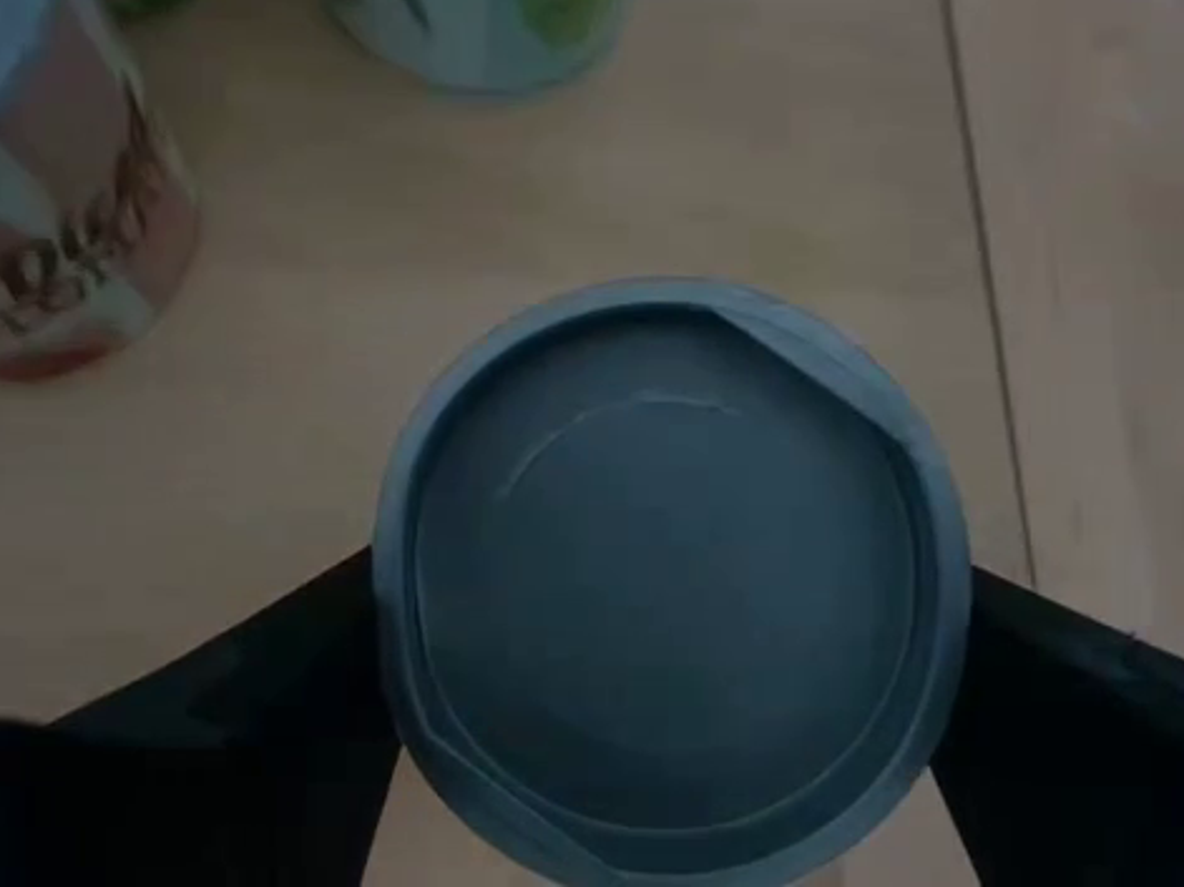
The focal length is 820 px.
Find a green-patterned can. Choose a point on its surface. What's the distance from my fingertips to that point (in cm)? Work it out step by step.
Where the fingertips would meet: at (669, 585), depth ~ 11.0 cm
Green-patterned can: at (491, 36), depth ~ 14.9 cm
Ahead = object depth - fingertip depth = 14.9 - 11.0 = 3.9 cm
Right of the fingertips ~ -2.9 cm
Down from the fingertips ~ -9.4 cm
Total distance = sqrt(ahead**2 + right**2 + down**2) = sqrt(3.9**2 + (-2.9)**2 + (-9.4)**2) = 10.6 cm
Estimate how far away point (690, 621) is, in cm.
9.8
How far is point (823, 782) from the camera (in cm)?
9.5
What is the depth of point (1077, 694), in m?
0.07
